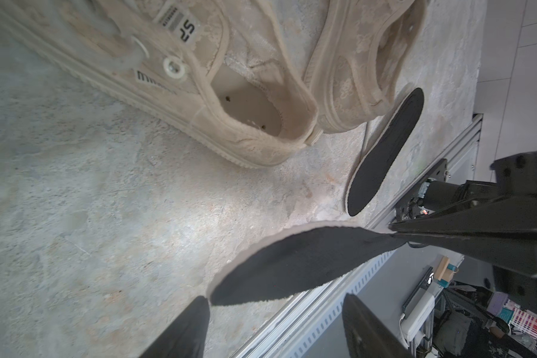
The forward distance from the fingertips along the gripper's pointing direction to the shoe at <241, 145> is 7.8 cm.
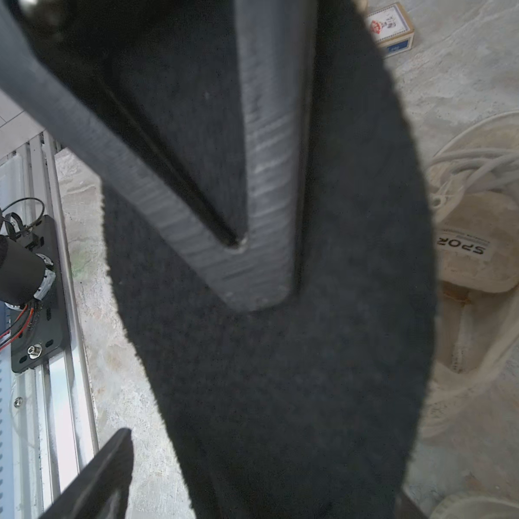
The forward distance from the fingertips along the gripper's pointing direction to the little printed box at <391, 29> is 35.8 cm.
